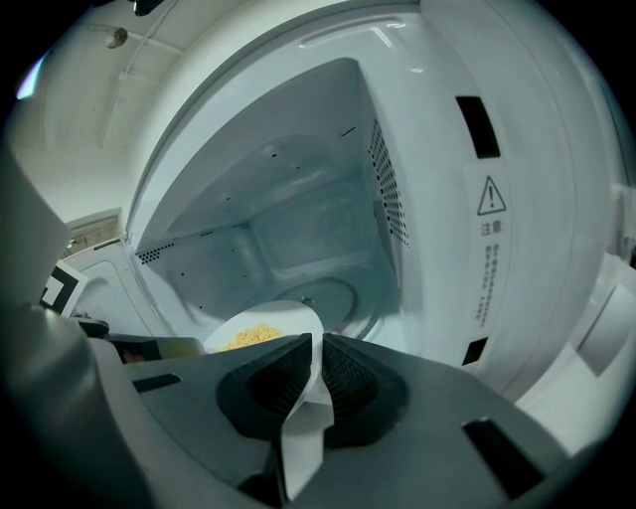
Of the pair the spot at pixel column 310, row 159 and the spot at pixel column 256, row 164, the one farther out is the spot at pixel column 310, row 159.
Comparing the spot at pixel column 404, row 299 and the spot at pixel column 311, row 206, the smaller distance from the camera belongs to the spot at pixel column 404, row 299.
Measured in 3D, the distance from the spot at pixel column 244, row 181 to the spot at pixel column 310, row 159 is 8.7 cm.
